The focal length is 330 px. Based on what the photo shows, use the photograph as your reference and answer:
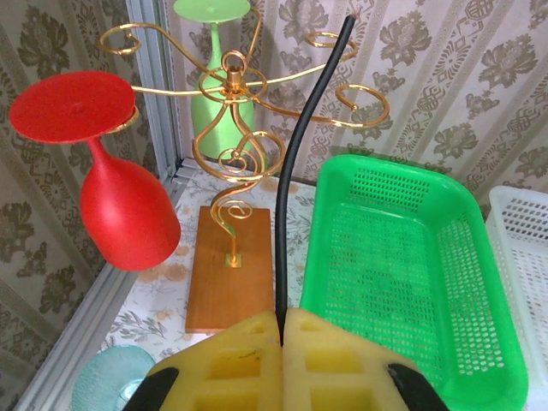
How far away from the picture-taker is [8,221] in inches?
13.46

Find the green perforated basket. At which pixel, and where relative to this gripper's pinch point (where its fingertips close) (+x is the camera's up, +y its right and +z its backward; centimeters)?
[402,274], offset (-7.9, 20.6, -45.6)

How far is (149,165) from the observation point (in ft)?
2.071

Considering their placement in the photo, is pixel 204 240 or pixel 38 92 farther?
pixel 204 240

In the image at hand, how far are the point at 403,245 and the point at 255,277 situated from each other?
0.274m

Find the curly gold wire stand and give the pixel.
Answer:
(232, 86)

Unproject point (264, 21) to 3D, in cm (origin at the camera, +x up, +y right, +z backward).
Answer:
(26.1, -1.8, -46.9)

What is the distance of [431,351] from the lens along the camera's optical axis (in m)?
0.473

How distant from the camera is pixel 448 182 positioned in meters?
0.569

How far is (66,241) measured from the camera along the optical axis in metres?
0.441

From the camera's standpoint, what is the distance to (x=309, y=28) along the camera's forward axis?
0.464 meters

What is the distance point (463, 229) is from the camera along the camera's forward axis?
1.750 feet

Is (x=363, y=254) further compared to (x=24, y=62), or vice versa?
(x=363, y=254)

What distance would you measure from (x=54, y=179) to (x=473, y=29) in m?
0.553

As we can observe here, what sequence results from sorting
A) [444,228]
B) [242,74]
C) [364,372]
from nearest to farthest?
[364,372] < [242,74] < [444,228]

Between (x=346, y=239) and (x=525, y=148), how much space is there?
0.319 meters

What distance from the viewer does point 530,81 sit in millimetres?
455

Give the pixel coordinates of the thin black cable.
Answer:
(282,205)

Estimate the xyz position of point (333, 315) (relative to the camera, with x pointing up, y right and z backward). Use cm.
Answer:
(-16.1, 8.3, -49.0)

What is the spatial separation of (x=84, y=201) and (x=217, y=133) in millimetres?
172
